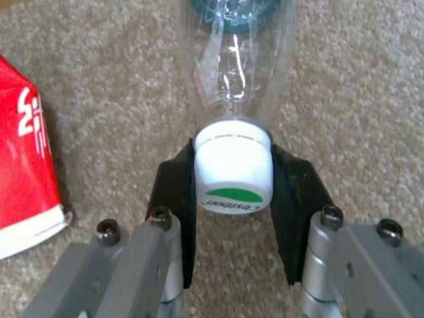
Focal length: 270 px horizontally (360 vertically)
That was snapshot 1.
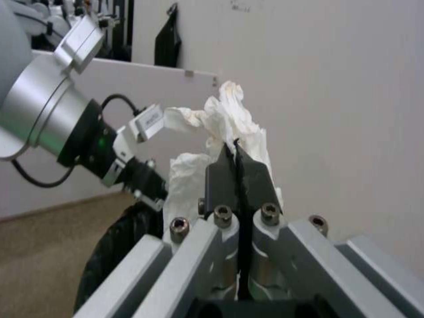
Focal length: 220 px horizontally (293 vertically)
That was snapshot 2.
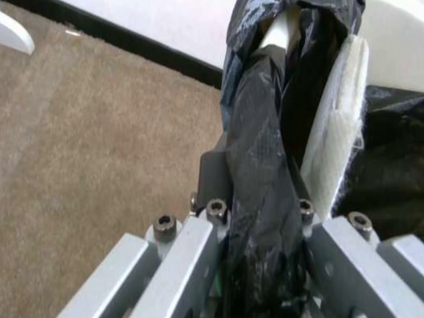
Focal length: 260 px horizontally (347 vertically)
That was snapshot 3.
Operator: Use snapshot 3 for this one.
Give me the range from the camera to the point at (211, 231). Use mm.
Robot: 87 millimeters
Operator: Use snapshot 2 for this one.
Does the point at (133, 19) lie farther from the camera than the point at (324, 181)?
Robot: yes
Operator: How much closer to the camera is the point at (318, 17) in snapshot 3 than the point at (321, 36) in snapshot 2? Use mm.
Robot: 574 millimeters
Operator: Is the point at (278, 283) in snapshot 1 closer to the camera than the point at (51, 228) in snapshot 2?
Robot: yes
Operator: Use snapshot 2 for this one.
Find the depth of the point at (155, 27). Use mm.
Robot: 1524 millimeters
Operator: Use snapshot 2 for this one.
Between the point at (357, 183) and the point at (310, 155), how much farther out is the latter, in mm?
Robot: 104 millimeters
